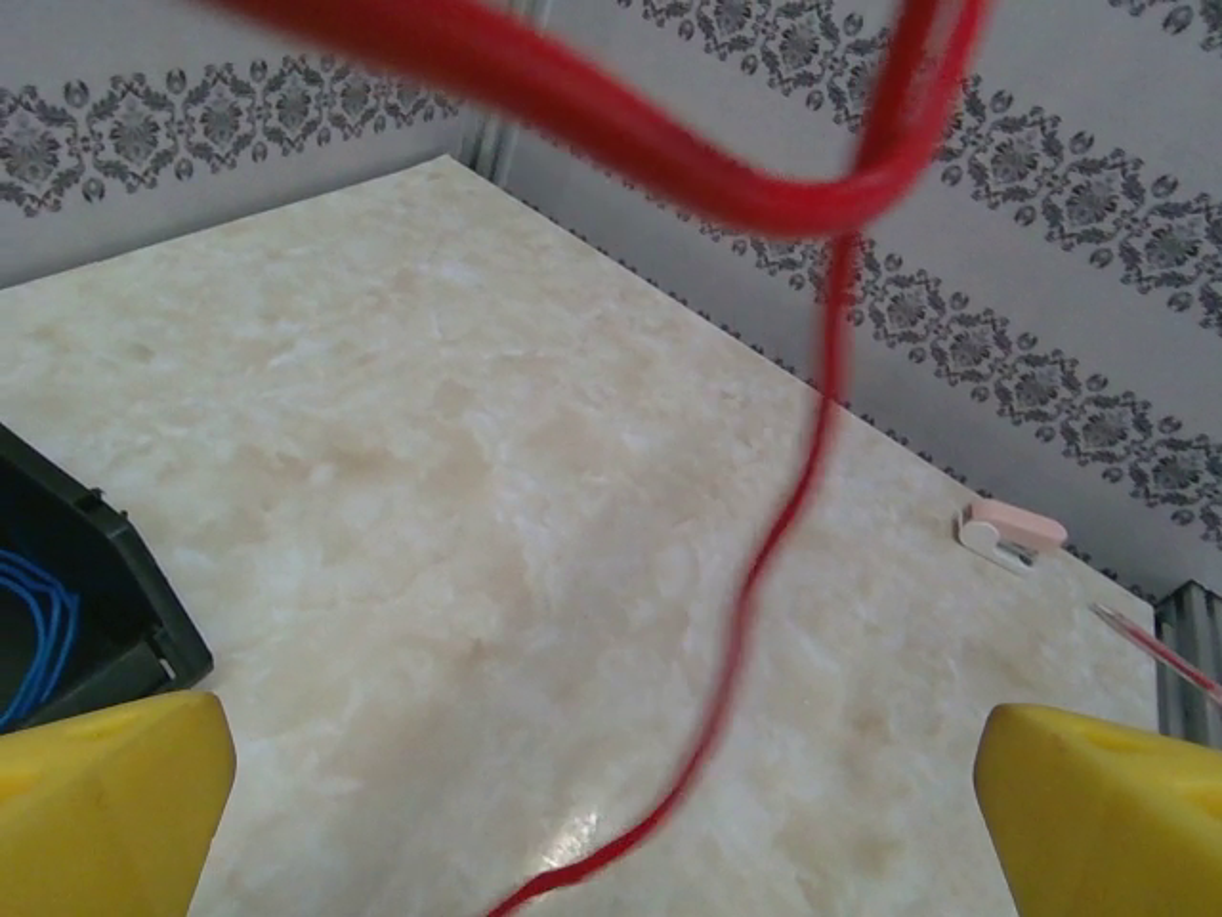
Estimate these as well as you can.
Input: The pale clip at (x=1012, y=532) doesn't move. Which way, right or left, does the black box at (x=132, y=595) need to travel in the image to reach it?
Output: right
Input: Based on the image, is the pale clip at (x=1012, y=532) more than 0.7 inches across? (yes/no)
Output: yes
Input: When the black box at (x=132, y=595) is the comparison point, does the pale clip at (x=1012, y=532) sit farther from the camera or closer to it?
Output: farther
